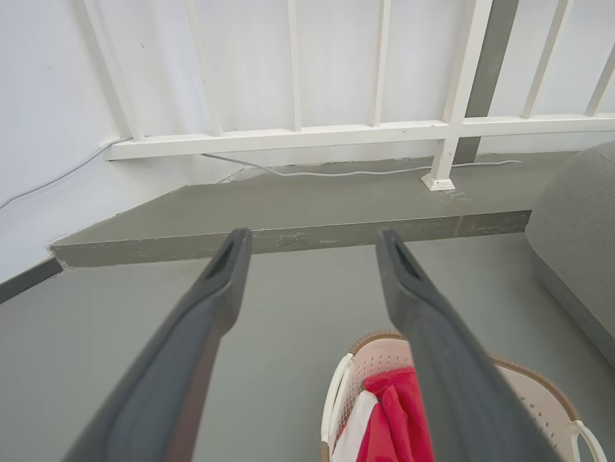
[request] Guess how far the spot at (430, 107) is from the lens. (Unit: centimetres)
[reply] about 99.2 cm
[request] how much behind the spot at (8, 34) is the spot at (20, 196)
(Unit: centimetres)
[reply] about 12.4 cm
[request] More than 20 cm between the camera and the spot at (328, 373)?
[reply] yes
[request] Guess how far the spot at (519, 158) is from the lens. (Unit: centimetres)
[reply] about 102.0 cm
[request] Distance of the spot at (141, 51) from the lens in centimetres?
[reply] about 69.2 cm
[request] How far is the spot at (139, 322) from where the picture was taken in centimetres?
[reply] about 64.9 cm
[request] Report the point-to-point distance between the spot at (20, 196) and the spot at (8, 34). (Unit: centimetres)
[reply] about 31.4 cm
